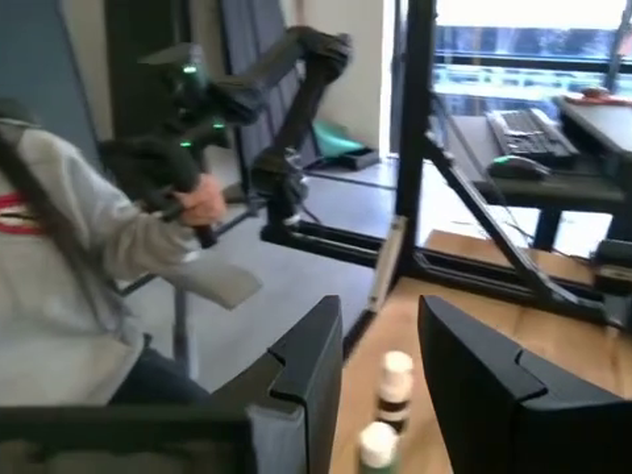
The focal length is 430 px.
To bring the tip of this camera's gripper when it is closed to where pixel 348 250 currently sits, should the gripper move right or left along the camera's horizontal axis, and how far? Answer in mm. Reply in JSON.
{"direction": "right", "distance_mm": 40}

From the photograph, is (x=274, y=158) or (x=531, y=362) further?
(x=274, y=158)

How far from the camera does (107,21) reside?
2.233m

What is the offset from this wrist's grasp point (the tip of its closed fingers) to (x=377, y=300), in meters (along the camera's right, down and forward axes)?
(0.073, 0.076, 0.516)

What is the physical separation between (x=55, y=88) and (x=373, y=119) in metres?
2.372

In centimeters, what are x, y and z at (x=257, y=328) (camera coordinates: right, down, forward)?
(-24.3, 38.6, 182.4)

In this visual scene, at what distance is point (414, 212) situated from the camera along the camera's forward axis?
632mm

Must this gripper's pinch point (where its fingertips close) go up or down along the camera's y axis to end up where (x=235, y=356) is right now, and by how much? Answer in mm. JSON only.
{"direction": "down", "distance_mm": 446}

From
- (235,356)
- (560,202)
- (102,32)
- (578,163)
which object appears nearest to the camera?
(560,202)

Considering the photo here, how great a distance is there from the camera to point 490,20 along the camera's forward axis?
2970 mm

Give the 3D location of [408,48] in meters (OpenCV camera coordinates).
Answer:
(0.118, -0.238, 0.529)

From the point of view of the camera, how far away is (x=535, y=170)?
86.4 centimetres

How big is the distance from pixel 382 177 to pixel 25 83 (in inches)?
89.66

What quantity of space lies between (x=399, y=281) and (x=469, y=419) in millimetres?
623

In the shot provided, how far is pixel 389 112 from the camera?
137.75 inches

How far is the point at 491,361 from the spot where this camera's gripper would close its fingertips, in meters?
0.043

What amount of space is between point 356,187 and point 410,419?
271.8cm

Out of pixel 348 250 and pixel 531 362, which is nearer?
pixel 531 362

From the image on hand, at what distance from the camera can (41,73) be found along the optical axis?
172.5 cm

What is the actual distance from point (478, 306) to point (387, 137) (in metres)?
3.134

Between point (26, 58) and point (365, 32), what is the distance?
7.770 ft

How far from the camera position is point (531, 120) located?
1154mm

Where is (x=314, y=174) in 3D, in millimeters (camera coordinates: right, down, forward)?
(-8, -484, 3311)

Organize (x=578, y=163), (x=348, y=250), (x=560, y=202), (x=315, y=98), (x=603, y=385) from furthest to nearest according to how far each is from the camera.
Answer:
(x=578, y=163)
(x=560, y=202)
(x=348, y=250)
(x=315, y=98)
(x=603, y=385)

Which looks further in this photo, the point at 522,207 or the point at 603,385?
the point at 522,207

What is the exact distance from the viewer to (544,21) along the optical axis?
2797mm

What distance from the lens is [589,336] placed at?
0.550m
